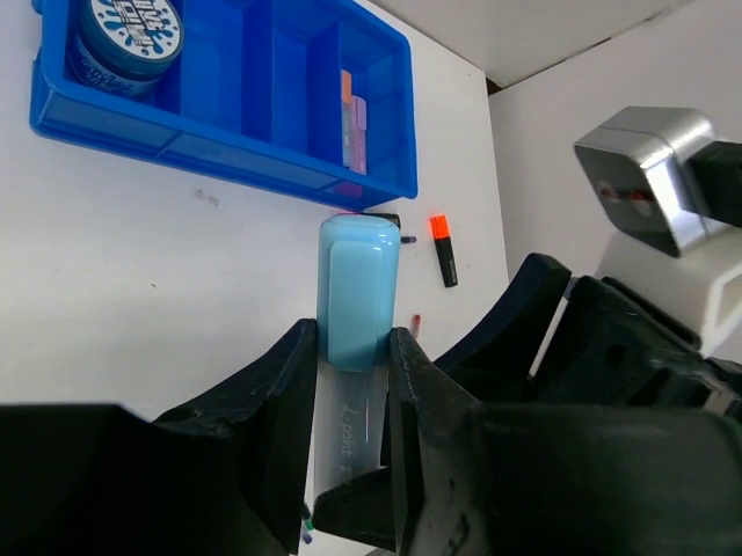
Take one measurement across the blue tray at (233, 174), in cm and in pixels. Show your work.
Real size ≈ 35.8 cm
Edge pixels: (31, 105), (412, 105)
Size in the image = 412 - 31 = 381 px
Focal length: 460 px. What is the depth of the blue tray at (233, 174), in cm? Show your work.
Distance from the camera = focal length · real size / size in the image = 460 · 35.8 / 381 = 43.2 cm
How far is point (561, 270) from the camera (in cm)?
16.9
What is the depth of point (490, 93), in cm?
89.0
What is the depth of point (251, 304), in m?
0.439
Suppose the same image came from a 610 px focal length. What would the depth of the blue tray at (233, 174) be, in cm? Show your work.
Distance from the camera = focal length · real size / size in the image = 610 · 35.8 / 381 = 57.3 cm
